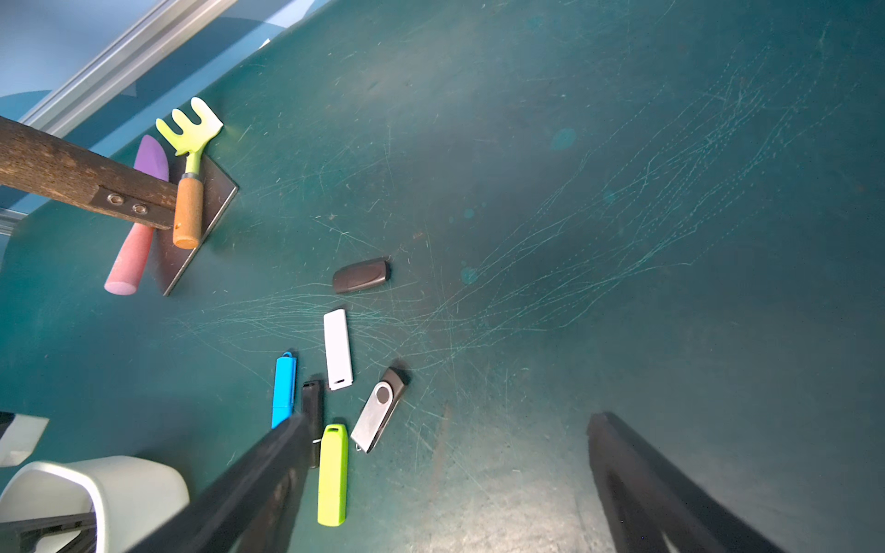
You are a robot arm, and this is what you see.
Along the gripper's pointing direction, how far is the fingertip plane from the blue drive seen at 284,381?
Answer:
13.1 cm
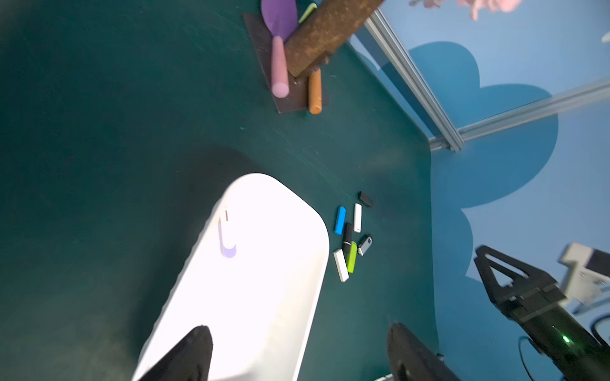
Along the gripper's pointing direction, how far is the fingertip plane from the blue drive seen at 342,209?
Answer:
30.1 cm
